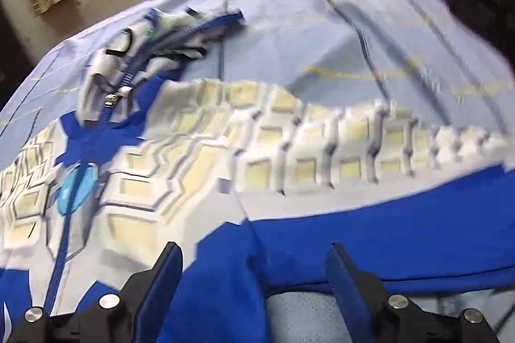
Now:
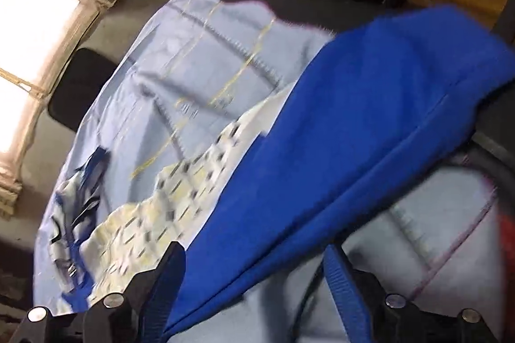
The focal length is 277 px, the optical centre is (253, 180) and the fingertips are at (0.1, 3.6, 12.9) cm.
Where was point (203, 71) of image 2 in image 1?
[425, 54]
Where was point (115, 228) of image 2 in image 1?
[240, 100]
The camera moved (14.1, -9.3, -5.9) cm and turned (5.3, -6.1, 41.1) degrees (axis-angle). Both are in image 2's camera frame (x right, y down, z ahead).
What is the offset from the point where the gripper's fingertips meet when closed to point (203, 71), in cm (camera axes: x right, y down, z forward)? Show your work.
Match in image 1: (425, 54)
Lens distortion: too large to triangulate
Estimated depth ≈ 29.8 cm
Right of the camera ≈ -5.7 cm
Down from the camera ≈ -12.6 cm
Offset = (right, down, depth) - fingertips = (-5.7, -12.6, 29.8) - (0.1, 3.6, 12.9) = (-5.8, -16.2, 16.9) cm
Between the fingers? no
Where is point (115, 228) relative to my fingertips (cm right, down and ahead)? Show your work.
Match in image 1: (240, 100)
Lens distortion: too large to triangulate
Estimated depth ≈ 29.3 cm
Right of the camera ≈ -16.2 cm
Down from the camera ≈ 5.7 cm
Offset = (right, down, depth) - fingertips = (-16.2, 5.7, 29.3) - (0.1, 3.6, 12.9) = (-16.3, 2.1, 16.4) cm
Between the fingers? no
